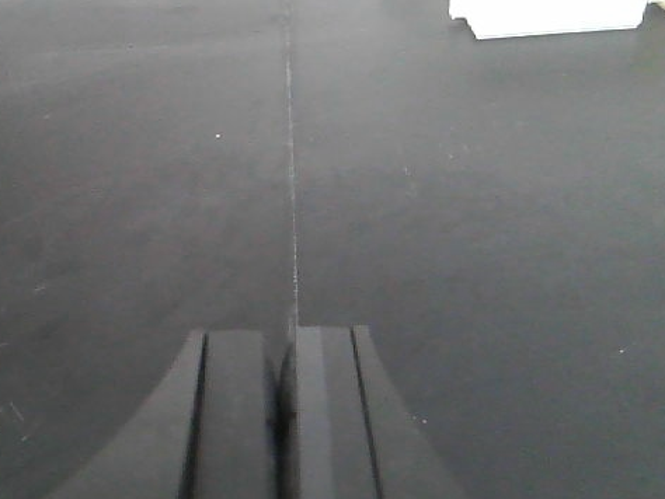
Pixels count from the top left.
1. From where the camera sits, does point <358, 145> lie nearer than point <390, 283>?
no
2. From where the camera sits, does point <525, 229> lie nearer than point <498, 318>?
no
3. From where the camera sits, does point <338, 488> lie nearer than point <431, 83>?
yes
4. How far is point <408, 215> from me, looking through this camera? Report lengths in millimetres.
It's about 389 millimeters away.
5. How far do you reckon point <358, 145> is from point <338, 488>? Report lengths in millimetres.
That's roughly 379 millimeters.
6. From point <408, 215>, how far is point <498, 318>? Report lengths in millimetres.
Around 88 millimeters, point to point.
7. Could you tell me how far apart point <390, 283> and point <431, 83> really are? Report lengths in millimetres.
227 millimeters or so.
